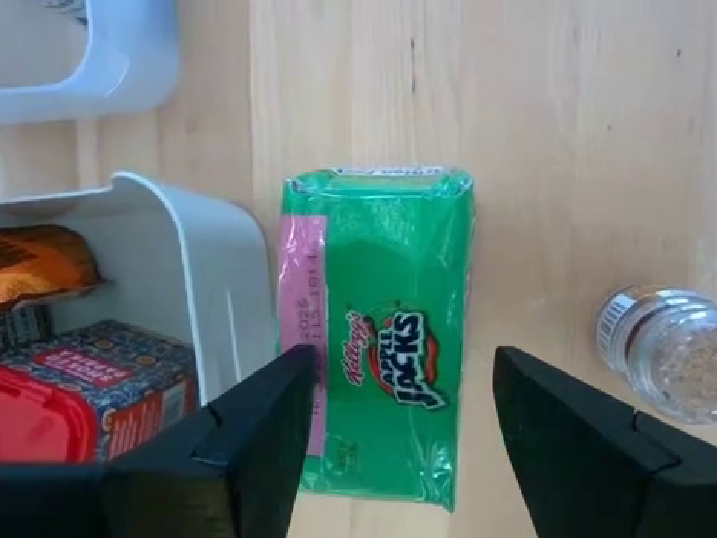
What's the depth of the red-lidded box at x=31, y=400 in this frame (centimeters)? Use a full sentence.
The scene depth at the red-lidded box at x=31, y=400 is 16.8 centimeters.

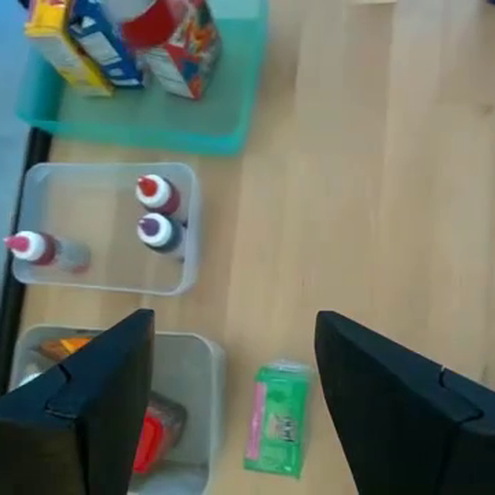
What's the depth of the small green box at x=277, y=417 in this frame (centimeters)? Use a full sentence.
The scene depth at the small green box at x=277, y=417 is 31.0 centimeters.

